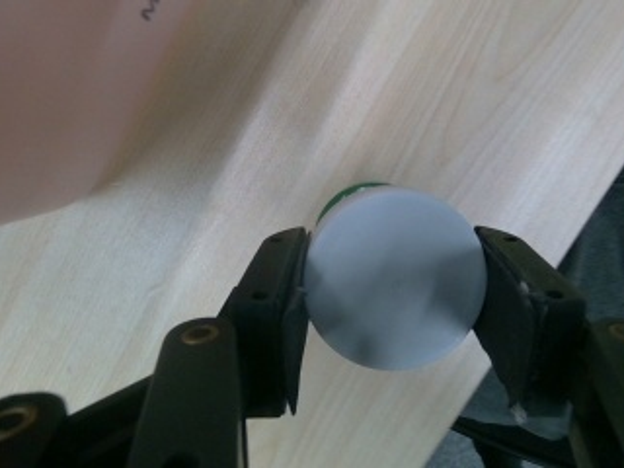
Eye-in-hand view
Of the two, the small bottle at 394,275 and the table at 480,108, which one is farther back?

The table

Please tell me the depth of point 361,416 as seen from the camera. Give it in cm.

19.8 cm

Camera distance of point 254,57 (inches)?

6.4 in

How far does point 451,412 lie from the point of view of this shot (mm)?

201 mm

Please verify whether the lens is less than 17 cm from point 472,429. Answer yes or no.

No

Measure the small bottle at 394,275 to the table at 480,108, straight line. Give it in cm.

11.5 cm

